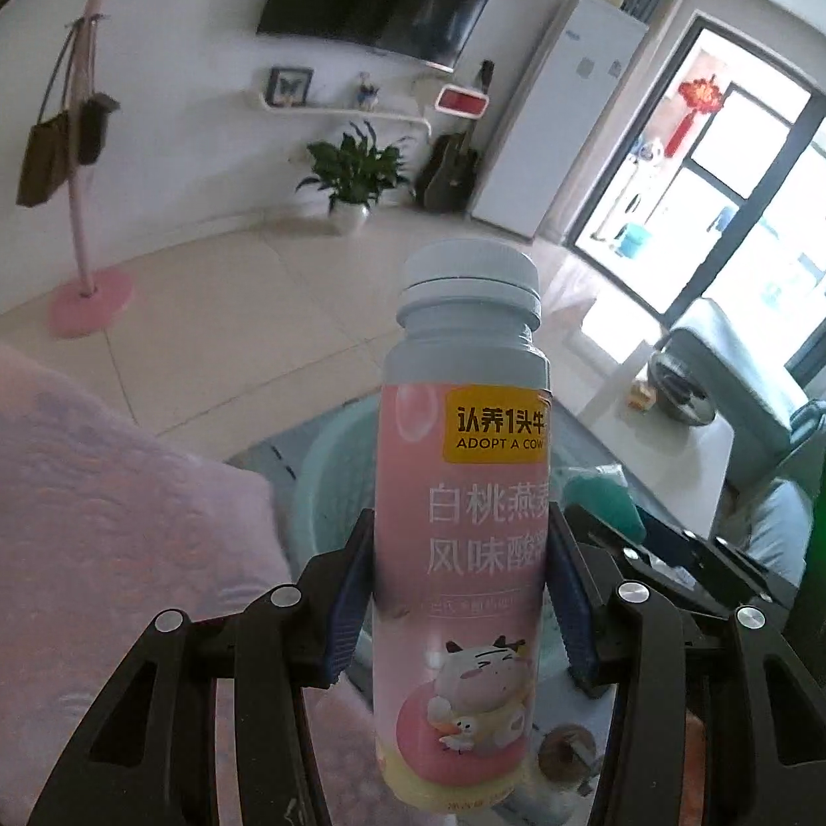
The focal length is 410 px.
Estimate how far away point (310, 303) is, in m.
1.37
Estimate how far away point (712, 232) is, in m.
3.01
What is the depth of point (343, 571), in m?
0.08
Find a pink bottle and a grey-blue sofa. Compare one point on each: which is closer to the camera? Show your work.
Pink bottle: at (462, 541), depth ≈ 8.7 cm
Grey-blue sofa: at (727, 374), depth ≈ 138.9 cm
Compare the depths: 8.7 < 138.9
Closer to the camera: pink bottle
